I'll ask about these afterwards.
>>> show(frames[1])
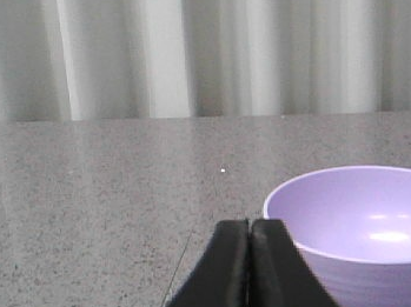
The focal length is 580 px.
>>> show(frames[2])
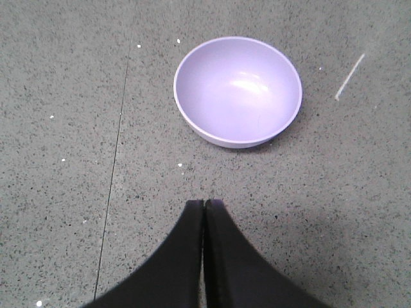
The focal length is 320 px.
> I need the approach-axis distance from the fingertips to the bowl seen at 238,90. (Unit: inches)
10.8 inches
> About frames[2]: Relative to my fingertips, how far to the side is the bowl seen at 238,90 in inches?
1.6 inches right
